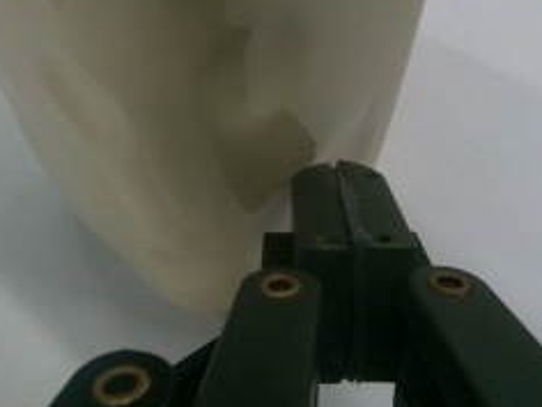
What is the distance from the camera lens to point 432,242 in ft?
0.511

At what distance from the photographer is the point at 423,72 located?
0.199 metres

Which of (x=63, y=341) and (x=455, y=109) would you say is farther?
(x=455, y=109)

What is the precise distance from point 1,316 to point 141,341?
40mm

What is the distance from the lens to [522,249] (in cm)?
15.4

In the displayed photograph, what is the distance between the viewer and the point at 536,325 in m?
0.141

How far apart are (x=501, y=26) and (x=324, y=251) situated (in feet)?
0.620

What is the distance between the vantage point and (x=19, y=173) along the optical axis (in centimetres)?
17.0

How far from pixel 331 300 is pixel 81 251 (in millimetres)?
100

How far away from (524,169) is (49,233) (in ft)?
0.525

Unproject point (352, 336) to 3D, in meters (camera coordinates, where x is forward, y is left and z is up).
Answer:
(0.079, -0.013, -0.021)

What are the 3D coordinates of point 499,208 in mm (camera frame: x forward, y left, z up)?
(163, -76, -1)

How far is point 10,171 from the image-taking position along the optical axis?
6.69 inches

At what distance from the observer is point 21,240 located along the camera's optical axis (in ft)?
0.510

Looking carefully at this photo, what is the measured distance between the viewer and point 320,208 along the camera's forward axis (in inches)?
3.58

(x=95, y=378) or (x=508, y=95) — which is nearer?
(x=95, y=378)

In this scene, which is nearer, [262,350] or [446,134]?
[262,350]
